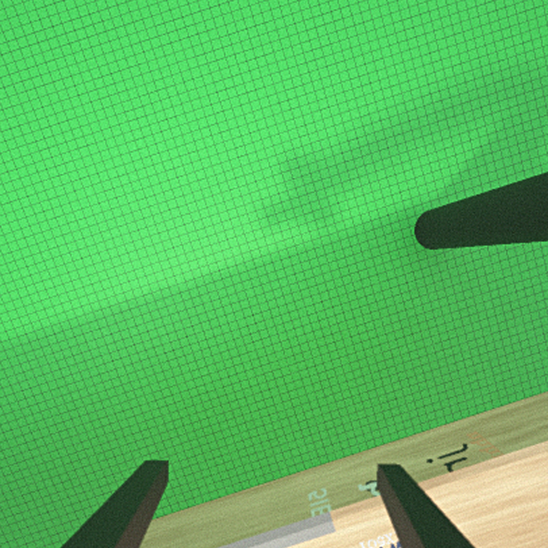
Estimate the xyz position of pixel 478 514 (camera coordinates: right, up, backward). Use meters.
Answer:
(0.071, -0.084, -0.108)

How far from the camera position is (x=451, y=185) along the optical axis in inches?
29.44

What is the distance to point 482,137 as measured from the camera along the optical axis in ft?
2.447

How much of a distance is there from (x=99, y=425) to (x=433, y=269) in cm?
85.0

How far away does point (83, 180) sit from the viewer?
0.734 metres

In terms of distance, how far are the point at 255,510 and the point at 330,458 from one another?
74.6 centimetres

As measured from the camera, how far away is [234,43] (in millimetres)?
731

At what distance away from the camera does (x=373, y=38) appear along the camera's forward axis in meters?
0.736

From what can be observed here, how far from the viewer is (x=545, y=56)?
74.3cm

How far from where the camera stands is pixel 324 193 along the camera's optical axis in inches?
29.27

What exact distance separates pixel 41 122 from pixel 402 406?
1015 millimetres

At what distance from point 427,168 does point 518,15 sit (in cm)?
36.1

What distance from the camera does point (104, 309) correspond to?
0.742 meters

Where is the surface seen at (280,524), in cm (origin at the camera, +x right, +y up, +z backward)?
(0.2, -8.9, -11.0)

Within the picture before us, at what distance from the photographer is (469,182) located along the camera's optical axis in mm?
748

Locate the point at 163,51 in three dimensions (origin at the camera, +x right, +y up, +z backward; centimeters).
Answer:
(-22.7, 45.4, -72.9)
